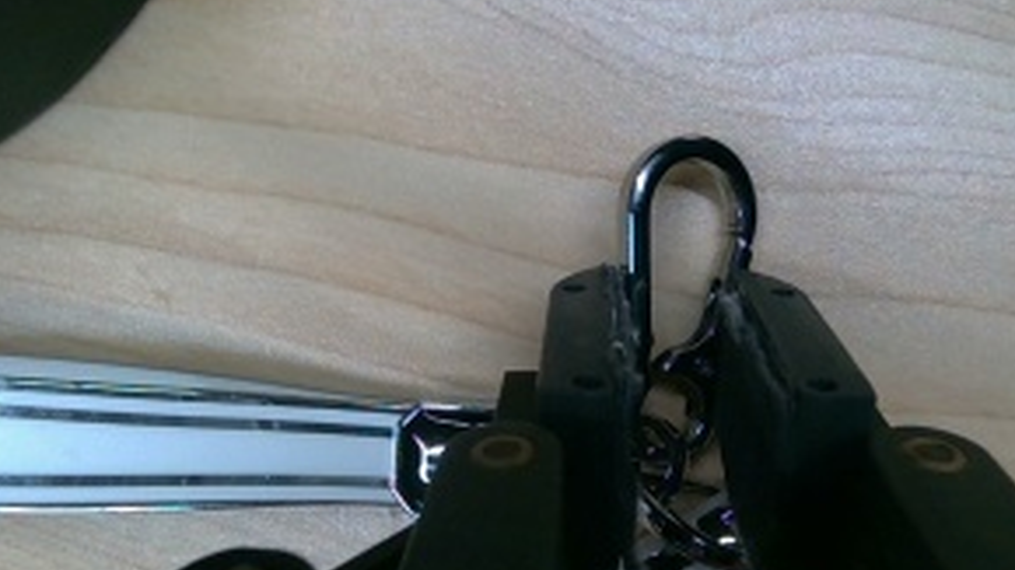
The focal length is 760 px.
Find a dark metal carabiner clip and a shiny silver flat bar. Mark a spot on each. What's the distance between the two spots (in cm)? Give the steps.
Dark metal carabiner clip: pixel (691, 204), depth ~ 11.3 cm
Shiny silver flat bar: pixel (131, 428), depth ~ 10.6 cm
Gap across the image ~ 8.5 cm
Depth gap = 11.3 - 10.6 = 0.7 cm
Distance = sqrt(gap across the image**2 + depth gap**2) = sqrt(8.5**2 + 0.7**2) = 8.5 cm
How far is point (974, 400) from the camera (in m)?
0.114
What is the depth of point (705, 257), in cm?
11.3
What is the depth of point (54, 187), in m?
0.110
